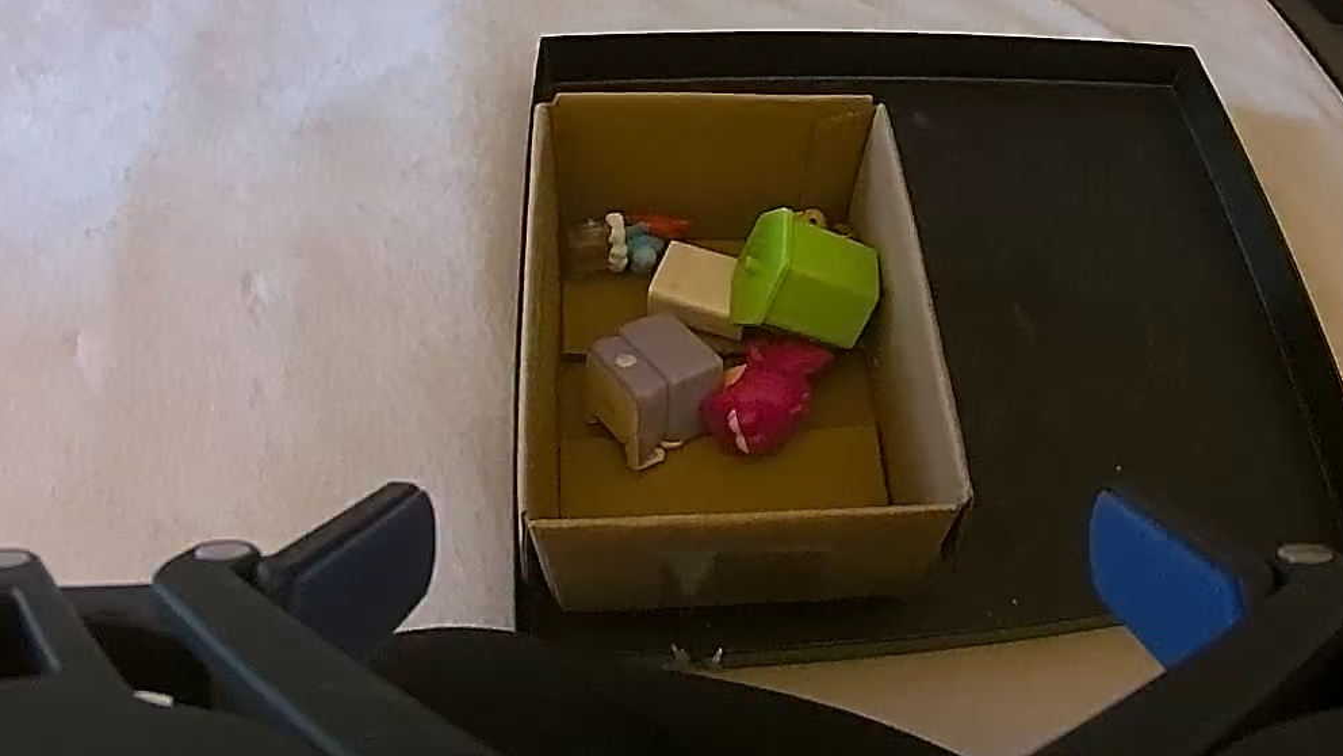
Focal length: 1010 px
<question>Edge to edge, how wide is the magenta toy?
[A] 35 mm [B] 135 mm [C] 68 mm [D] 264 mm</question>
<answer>[A] 35 mm</answer>
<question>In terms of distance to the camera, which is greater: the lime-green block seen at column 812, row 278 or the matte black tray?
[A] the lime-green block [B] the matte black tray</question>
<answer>[B] the matte black tray</answer>
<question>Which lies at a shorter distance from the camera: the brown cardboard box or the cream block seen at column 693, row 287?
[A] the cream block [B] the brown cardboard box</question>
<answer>[B] the brown cardboard box</answer>
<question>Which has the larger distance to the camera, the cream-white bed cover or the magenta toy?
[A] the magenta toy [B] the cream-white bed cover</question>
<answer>[B] the cream-white bed cover</answer>
